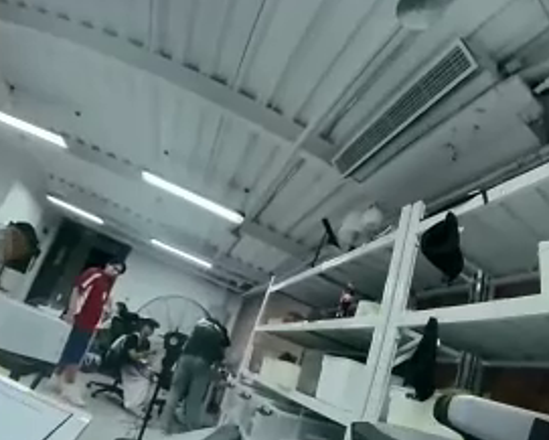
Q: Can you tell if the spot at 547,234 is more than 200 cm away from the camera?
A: no
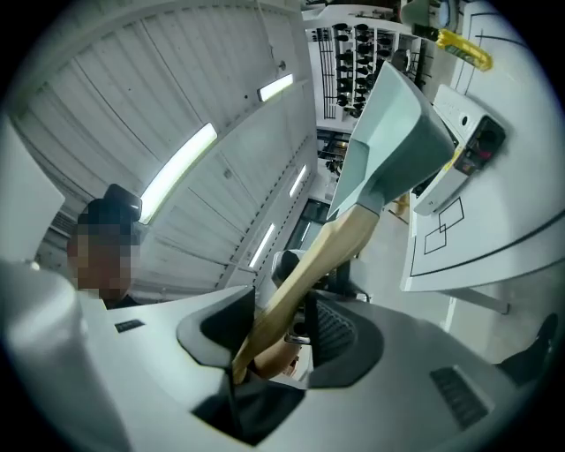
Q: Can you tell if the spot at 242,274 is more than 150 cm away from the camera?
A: yes
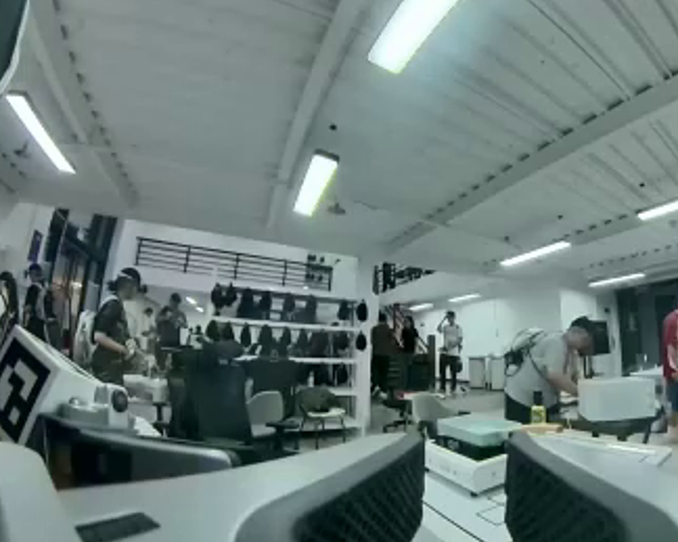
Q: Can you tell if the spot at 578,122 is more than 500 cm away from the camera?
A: no
